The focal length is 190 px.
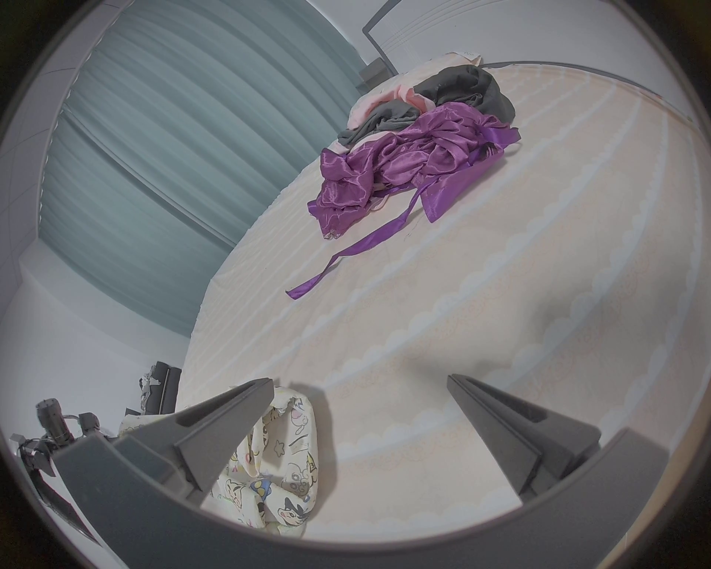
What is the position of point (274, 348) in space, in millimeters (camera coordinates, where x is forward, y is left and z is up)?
(296, 134, -105)

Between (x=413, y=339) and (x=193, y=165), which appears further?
(x=193, y=165)

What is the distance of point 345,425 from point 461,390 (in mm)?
136

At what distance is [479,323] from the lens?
0.135 meters

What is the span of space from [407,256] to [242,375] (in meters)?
0.368

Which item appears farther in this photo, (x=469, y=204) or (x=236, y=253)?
(x=236, y=253)

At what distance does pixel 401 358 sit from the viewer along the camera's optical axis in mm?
164

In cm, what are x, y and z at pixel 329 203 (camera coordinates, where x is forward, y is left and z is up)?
(35.2, 5.0, 15.9)

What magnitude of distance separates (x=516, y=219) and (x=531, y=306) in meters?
0.091

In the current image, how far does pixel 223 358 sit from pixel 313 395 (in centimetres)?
38.4

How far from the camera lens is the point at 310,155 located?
1.232 meters

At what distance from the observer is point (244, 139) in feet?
3.343

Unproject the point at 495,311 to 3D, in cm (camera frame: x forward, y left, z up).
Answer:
(13.1, -11.2, -2.1)

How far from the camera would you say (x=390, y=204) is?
291 millimetres

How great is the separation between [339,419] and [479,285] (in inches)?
7.23

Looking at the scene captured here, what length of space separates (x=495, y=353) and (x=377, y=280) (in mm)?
144

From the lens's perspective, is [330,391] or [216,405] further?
[330,391]

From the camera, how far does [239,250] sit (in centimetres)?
100.4

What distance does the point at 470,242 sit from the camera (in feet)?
0.569

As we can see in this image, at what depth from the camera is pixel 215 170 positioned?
3.539 ft

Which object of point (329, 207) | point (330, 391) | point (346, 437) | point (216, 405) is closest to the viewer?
point (216, 405)

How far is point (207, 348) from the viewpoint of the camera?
1.912 ft

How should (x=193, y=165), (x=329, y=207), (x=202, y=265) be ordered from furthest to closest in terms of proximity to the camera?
(x=202, y=265) → (x=193, y=165) → (x=329, y=207)
